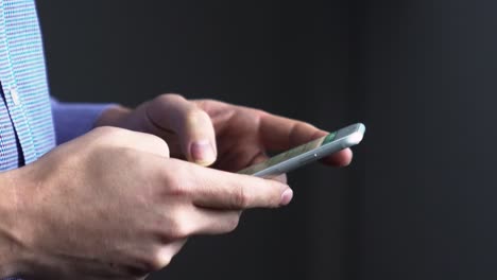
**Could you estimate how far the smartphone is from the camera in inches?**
28.6 inches

